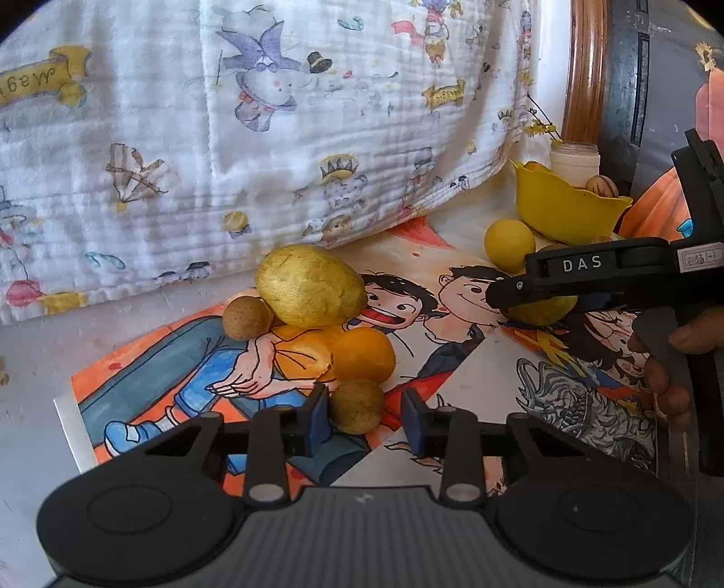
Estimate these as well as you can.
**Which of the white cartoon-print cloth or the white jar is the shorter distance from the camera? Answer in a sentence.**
The white cartoon-print cloth sits closer.

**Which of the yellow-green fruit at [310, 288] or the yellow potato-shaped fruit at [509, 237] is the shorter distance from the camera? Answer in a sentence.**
The yellow-green fruit sits closer.

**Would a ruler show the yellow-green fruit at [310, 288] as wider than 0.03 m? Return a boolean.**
True

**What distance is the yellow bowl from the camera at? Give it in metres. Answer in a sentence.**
That's 0.394 m.

